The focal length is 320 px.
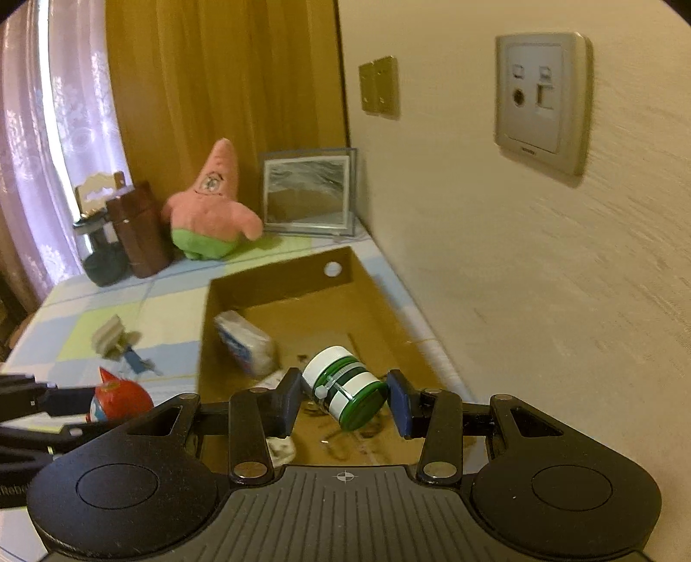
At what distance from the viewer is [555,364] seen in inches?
7.48

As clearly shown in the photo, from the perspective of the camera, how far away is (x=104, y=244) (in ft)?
1.905

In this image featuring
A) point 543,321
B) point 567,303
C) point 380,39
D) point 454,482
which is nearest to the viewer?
point 454,482

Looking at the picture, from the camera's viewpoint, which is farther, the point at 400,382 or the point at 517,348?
the point at 517,348

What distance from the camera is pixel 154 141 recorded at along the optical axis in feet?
1.803

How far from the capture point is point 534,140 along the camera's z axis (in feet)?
0.517

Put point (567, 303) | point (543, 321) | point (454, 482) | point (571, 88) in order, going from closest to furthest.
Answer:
point (454, 482) → point (571, 88) → point (567, 303) → point (543, 321)

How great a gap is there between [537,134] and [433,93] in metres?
0.161

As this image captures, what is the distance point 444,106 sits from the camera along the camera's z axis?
10.26 inches

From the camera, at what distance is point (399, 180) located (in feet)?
1.401

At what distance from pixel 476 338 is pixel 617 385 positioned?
17.6cm

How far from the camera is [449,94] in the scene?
244 mm

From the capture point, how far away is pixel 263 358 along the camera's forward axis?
1.124 ft

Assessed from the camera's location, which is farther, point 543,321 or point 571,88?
point 543,321

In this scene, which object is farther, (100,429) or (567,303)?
(567,303)

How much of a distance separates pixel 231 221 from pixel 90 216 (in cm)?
34.5

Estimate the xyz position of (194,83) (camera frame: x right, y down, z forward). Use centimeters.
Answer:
(-31.0, -44.3, 50.4)

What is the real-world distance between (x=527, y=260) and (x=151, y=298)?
600 millimetres

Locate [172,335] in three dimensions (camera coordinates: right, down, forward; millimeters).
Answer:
(-267, 56, 448)

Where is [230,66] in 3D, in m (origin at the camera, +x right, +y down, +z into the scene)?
(-0.233, -0.474, 0.503)

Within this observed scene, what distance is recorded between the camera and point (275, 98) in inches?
22.37

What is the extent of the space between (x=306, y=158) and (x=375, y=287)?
35.6 cm

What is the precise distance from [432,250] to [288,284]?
21.7 centimetres
